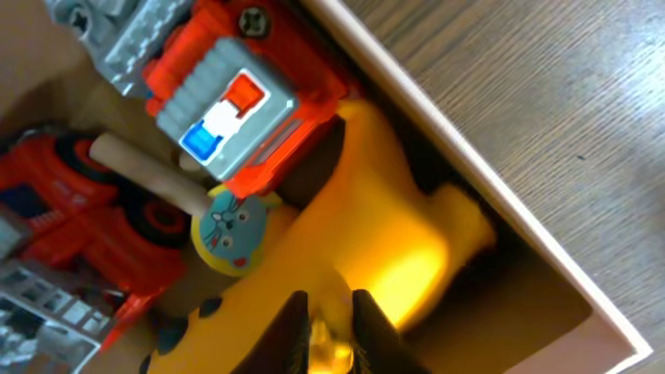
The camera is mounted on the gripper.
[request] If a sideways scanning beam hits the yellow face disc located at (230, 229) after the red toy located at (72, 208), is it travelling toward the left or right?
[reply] right
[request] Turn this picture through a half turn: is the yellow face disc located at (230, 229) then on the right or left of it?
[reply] right
